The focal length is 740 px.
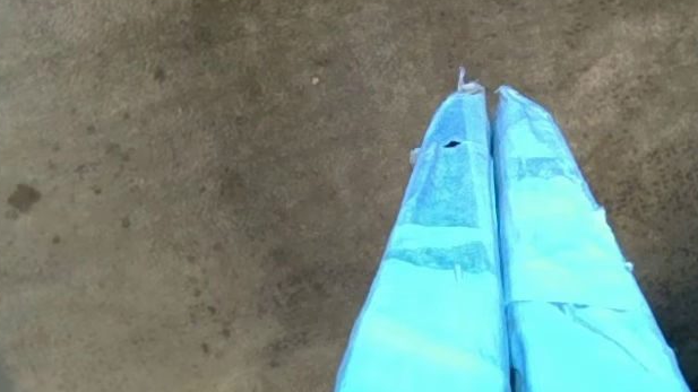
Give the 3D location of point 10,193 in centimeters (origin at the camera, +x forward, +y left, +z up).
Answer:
(55.7, 24.5, 0.3)

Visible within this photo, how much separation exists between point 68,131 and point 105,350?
16.9cm

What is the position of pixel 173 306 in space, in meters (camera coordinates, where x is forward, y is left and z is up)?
(0.565, 0.129, -0.082)

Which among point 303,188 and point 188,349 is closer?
point 303,188

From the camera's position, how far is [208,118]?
0.53 metres

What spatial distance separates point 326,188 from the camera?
0.53 metres

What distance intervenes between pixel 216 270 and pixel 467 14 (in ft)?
0.85

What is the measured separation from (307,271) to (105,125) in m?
0.18

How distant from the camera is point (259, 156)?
52.8 cm

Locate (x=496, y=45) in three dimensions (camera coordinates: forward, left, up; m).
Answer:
(0.491, -0.101, 0.104)

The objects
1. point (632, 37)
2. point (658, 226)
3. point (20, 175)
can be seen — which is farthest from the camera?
point (20, 175)

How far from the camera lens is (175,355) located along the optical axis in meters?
0.58

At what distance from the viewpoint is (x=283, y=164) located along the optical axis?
0.53 m

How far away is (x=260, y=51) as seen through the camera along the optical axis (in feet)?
1.67

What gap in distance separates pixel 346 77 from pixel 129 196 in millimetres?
181

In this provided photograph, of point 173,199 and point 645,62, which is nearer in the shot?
point 645,62

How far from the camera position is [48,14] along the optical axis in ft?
1.70

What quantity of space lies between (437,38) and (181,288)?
10.35 inches

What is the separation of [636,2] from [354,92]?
20.3 centimetres

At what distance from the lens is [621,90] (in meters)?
0.49

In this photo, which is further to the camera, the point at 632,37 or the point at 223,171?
the point at 223,171

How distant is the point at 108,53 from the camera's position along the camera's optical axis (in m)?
0.52

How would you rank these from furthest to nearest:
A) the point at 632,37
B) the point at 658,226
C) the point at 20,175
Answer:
the point at 20,175 → the point at 658,226 → the point at 632,37
